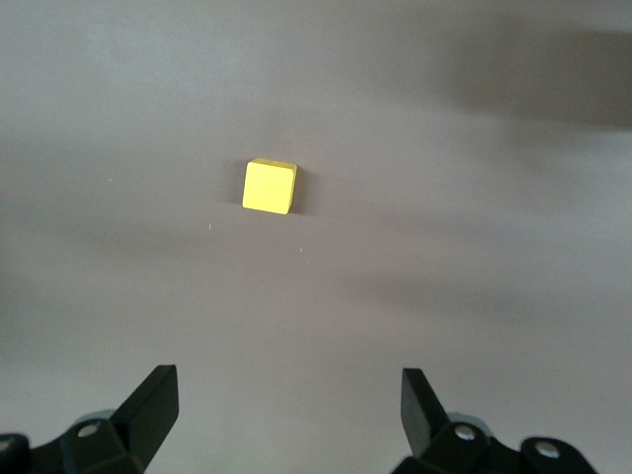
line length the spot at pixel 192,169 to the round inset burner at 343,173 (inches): Can't see any round inset burner
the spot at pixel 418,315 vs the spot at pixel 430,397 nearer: spot at pixel 430,397
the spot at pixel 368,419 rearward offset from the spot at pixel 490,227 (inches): 3.6
